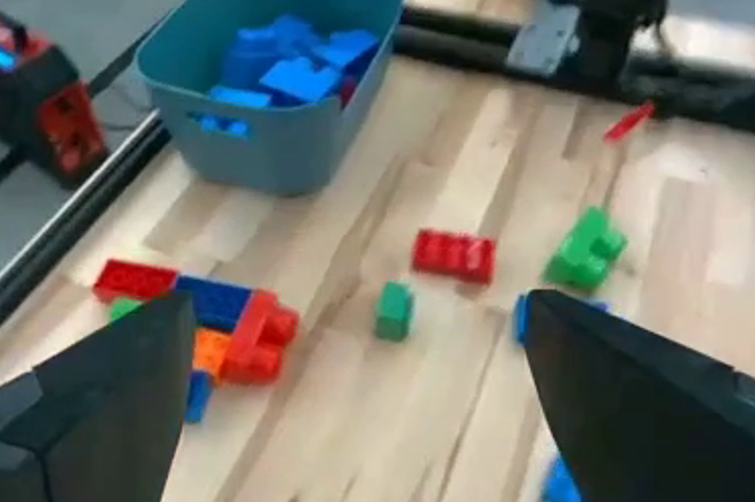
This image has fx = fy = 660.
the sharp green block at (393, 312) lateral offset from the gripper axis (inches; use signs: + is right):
2
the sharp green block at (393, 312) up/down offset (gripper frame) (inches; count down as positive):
7
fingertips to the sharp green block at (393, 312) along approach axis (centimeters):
32
